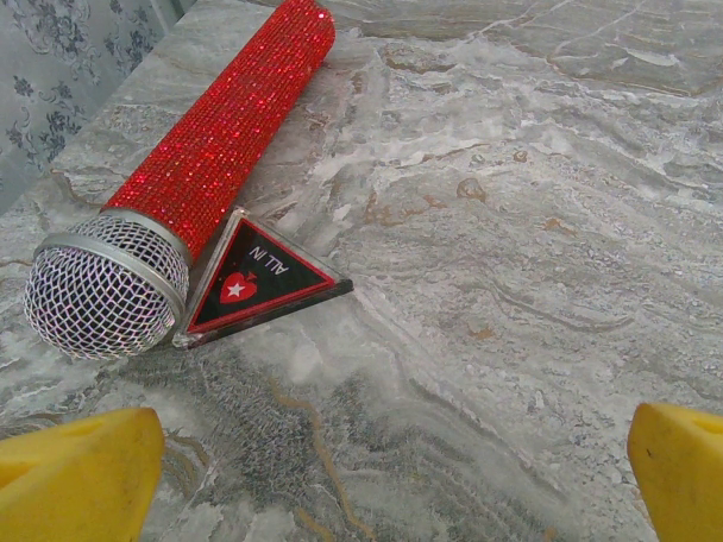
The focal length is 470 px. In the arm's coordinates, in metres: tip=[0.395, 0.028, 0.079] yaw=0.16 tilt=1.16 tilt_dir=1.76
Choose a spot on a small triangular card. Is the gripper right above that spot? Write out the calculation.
Small triangular card: pixel (259, 279)
Going straight down, the gripper lands at: (406, 507)
Gap right in the picture: about -0.057 m
Gap up in the picture: about 0.081 m
Picture right, in the arm's axes = (cos(yaw), sin(yaw)) = (cos(0.16), sin(0.16)) = (0.987, 0.159)
Picture up, in the arm's axes = (-sin(yaw), cos(yaw)) = (-0.159, 0.987)
Move = gap right * picture right + gap up * picture up = -0.057 * (0.987, 0.159) + 0.081 * (-0.159, 0.987) = (-0.069, 0.071) m
Target = tip + move = (0.395, 0.028) + (-0.069, 0.071) = (0.326, 0.099) m
Length of the move = sqrt((-0.069)^2 + 0.071^2) = 0.099 m
Lined up (within 0.02 m)? 0.099 >= 0.02, so no
